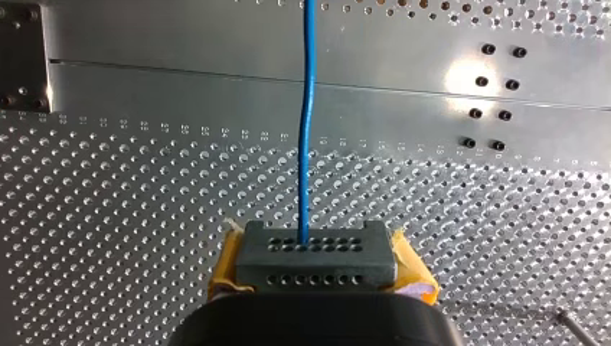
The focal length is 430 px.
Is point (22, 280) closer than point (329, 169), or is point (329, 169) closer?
point (329, 169)

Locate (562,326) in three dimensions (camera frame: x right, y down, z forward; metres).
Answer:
(0.299, 0.166, 0.510)

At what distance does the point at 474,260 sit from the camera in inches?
19.00

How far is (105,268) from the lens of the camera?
1.585 feet

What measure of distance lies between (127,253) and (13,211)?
125 mm

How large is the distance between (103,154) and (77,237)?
0.328 feet

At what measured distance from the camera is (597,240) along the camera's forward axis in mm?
476

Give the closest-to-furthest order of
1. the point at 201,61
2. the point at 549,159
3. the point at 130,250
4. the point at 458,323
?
the point at 201,61 < the point at 549,159 < the point at 130,250 < the point at 458,323

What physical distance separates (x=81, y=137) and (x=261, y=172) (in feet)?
0.60

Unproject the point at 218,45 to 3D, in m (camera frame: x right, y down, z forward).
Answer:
(-0.084, -0.132, 0.411)

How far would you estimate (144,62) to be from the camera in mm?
416

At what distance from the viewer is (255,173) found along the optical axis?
451mm

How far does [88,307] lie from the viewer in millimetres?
501

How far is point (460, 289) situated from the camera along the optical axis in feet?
1.62

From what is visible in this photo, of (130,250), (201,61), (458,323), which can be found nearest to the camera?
(201,61)

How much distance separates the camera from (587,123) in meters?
0.44

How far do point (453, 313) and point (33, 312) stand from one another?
18.99 inches

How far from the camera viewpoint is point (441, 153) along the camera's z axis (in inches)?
17.51

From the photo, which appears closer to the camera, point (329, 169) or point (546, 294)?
point (329, 169)

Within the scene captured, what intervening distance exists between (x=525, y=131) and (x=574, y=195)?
9.3 centimetres

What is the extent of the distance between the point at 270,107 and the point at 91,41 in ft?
0.58

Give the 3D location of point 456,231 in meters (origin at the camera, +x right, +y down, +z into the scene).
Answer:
(0.161, 0.050, 0.472)

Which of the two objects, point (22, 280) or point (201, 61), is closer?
point (201, 61)
